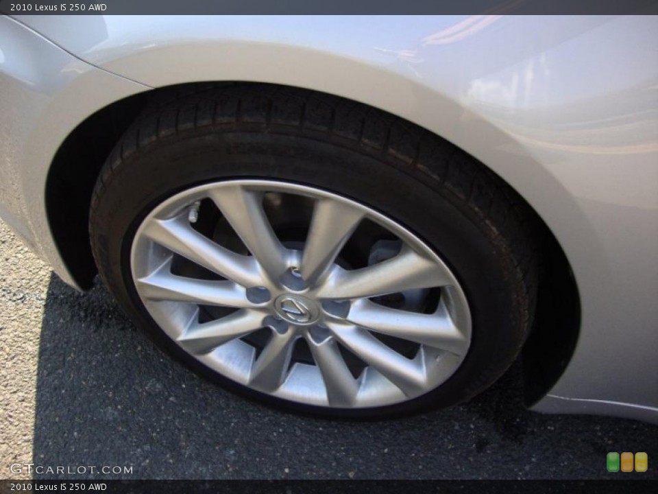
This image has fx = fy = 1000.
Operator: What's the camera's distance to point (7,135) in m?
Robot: approximately 1.33 meters
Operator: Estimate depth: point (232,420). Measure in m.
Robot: approximately 1.59 meters
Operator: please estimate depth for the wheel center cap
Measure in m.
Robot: approximately 1.40 meters
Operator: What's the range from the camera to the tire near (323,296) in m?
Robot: approximately 1.36 meters
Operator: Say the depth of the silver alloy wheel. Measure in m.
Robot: approximately 1.37 meters
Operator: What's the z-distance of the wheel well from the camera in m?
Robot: approximately 1.36 meters
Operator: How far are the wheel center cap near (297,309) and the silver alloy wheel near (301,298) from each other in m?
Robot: approximately 0.03 meters
